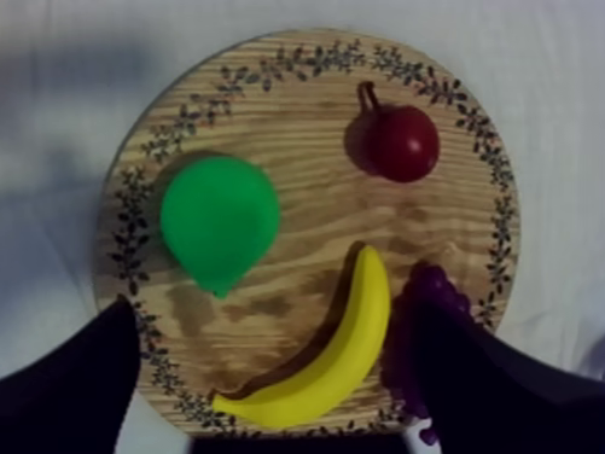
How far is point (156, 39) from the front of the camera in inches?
11.05

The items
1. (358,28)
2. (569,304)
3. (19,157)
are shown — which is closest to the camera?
(19,157)

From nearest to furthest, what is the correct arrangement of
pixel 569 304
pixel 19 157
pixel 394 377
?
1. pixel 19 157
2. pixel 394 377
3. pixel 569 304

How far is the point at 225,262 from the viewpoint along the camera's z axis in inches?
10.68

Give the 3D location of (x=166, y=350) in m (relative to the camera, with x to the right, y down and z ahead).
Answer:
(-0.095, 0.087, 0.311)

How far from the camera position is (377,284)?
0.327 m

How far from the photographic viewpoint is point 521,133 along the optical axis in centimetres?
36.7

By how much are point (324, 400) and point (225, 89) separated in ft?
0.741

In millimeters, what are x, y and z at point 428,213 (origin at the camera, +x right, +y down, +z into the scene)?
(96, -11, 348)

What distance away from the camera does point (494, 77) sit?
1.159ft

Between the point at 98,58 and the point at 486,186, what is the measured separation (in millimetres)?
300

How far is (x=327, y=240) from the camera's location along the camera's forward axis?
33.3cm

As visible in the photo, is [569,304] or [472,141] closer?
[472,141]

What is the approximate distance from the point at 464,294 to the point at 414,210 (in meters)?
0.074

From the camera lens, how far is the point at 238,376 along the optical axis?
0.332 metres

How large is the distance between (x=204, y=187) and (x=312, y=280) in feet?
0.379

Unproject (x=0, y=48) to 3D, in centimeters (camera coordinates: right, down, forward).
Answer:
(-20.0, -12.1, 24.9)

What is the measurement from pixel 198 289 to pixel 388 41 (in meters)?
0.219

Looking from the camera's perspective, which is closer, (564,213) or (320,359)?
(320,359)

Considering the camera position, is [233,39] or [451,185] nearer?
[233,39]

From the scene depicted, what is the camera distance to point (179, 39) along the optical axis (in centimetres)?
28.5

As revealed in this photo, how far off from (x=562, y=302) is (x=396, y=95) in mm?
267

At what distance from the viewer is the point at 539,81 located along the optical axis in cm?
36.7
